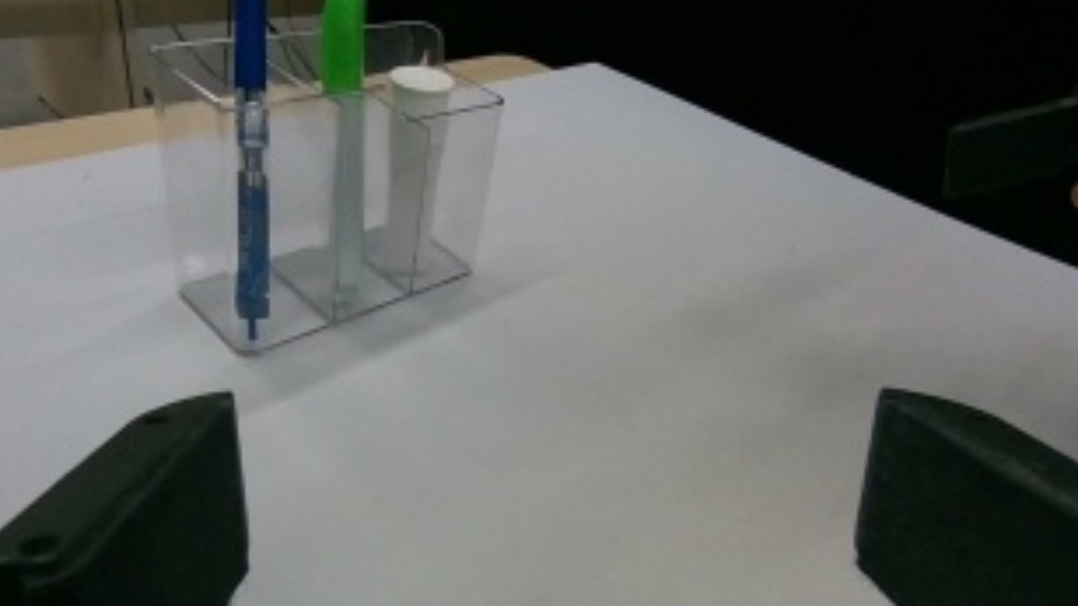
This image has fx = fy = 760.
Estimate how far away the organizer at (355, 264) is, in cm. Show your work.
True span ≈ 13.1 cm
Edges: (166, 202), (487, 170)
Apparent span = √((487 - 166)² + (202 - 170)²) = 323 px
Depth = focal length × true span / apparent span = 760 × 13.1 / 323 = 30.8 cm
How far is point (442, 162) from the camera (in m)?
0.311
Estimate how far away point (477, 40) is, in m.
1.278
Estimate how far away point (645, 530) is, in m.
0.262
